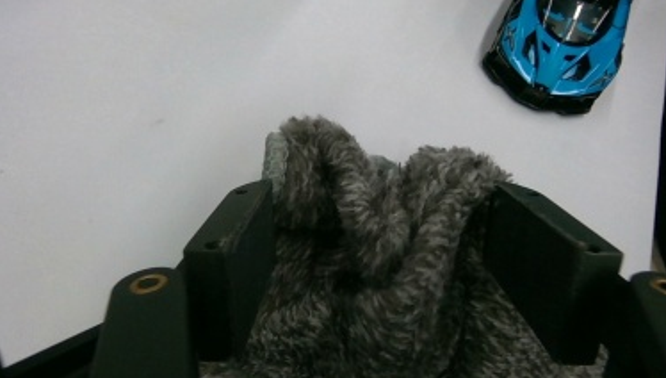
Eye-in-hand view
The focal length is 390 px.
Point (456, 118) and the cloth at (371, 262): distance? In centimeters, please. Use a full sentence.
=> The vector from point (456, 118) to the cloth at (371, 262) has a length of 14.8 cm.
nearer the camera? the cloth at (371, 262) or the car at (567, 36)
Use a full sentence.
=> Between the car at (567, 36) and the cloth at (371, 262), the nearer to the camera turns out to be the cloth.
Work out how far point (319, 193) is from the camera's viewpoint. In centimeters, please. Use a full sentence.
=> Along the camera's viewing axis, point (319, 193) is 10.2 cm out.
Along the viewing direction, how far away is point (77, 279)? In centimeters, please. Use a full sentence.
=> The camera is separated from point (77, 279) by 17.0 cm.
Verify: point (453, 320) has smaller depth from the camera than point (456, 118). True or false?
=> True
how far between point (609, 63) and the car at (567, 36)
In centimeters, please. Use a full sentence.
=> The distance separating point (609, 63) and the car at (567, 36) is roughly 2.7 cm.
quick check: point (381, 193) or point (93, 27) closer to cam? Use a full sentence.
=> Between point (381, 193) and point (93, 27), the one closer to the camera is point (381, 193).
What's the range from the camera to point (609, 63)? In centimeters, please. Use a full sentence.
=> The camera sees point (609, 63) at a depth of 20.4 cm.
